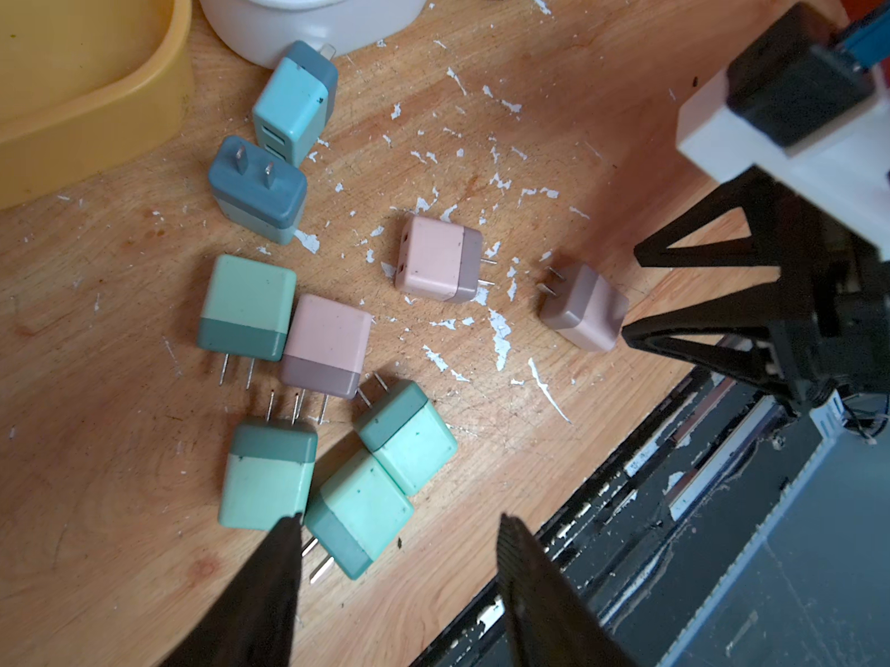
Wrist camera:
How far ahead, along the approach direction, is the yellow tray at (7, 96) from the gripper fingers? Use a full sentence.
Depth-wise, along the approach, the yellow tray lies in front of the fingers by 15.1 centimeters.

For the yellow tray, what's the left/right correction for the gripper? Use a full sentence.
The left/right displacement of the yellow tray relative to the tool tip is 19.3 centimeters to the left.

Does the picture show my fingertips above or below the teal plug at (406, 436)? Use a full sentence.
The fingertips appear below the teal plug at (406, 436) in the picture.

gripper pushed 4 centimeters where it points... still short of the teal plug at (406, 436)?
yes

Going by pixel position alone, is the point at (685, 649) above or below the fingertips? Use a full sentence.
In the camera image, the point at (685, 649) is below the fingertips.

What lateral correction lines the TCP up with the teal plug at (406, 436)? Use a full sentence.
Lining my fingers up with the teal plug at (406, 436) takes a sideways move of 0.6 centimeters to the right.

